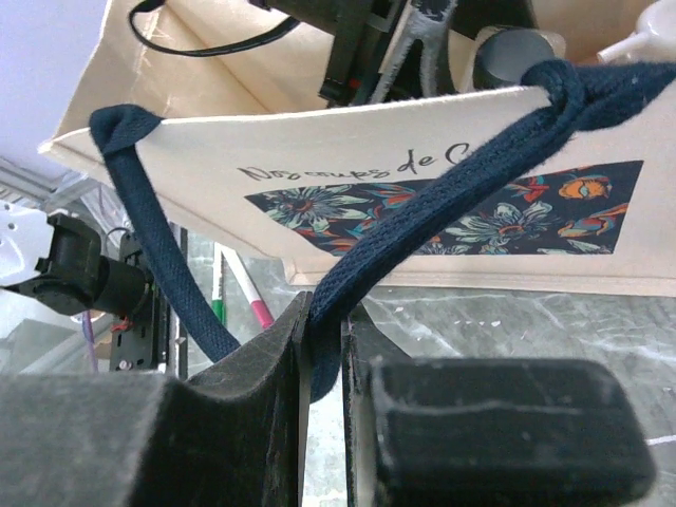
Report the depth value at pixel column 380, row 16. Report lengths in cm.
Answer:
16.1 centimeters
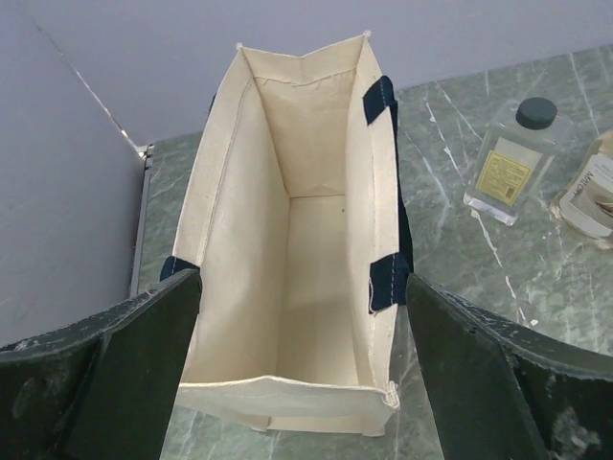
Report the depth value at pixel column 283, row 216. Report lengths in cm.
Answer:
50.9 centimeters
